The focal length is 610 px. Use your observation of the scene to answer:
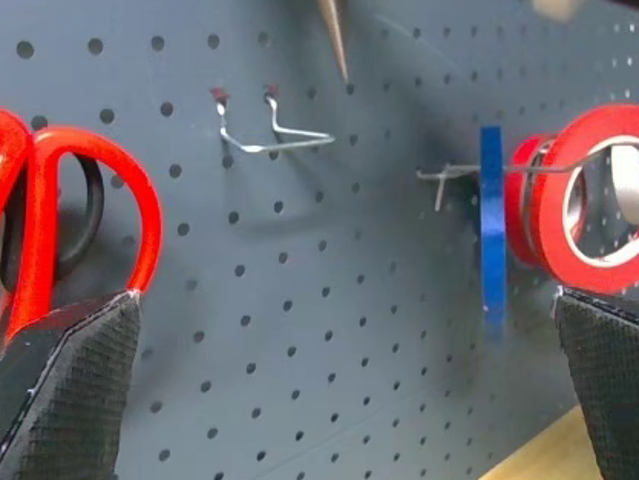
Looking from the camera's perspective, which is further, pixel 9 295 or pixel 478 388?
pixel 478 388

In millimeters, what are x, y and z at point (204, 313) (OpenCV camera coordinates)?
(-51, 33, 265)

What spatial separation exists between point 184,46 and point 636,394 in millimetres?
206

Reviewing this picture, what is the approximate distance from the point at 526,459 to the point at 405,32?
0.318 m

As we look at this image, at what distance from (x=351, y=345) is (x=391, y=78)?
14.0cm

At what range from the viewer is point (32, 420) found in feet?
0.212

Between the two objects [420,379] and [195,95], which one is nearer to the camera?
[195,95]

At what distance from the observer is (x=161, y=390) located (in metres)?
0.258

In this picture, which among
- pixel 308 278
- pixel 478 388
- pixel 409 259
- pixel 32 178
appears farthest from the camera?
pixel 478 388

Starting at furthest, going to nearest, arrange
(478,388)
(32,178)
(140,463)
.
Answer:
(478,388) → (140,463) → (32,178)

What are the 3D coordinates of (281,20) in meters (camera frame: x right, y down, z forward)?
(-0.017, -0.094, 0.262)

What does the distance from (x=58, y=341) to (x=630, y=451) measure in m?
0.078

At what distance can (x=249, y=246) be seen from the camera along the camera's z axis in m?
0.272

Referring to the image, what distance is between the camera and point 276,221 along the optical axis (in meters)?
0.279

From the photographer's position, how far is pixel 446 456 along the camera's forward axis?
1.317 ft

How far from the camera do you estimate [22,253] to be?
16.8cm

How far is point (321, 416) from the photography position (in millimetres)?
322

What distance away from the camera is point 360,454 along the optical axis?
34.7 cm

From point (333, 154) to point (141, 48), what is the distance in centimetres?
10.4

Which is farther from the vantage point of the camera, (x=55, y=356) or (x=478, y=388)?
(x=478, y=388)

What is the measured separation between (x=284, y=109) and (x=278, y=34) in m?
0.032

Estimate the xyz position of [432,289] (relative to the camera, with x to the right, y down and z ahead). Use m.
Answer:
(0.066, 0.029, 0.357)

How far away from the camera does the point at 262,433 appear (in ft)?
0.981
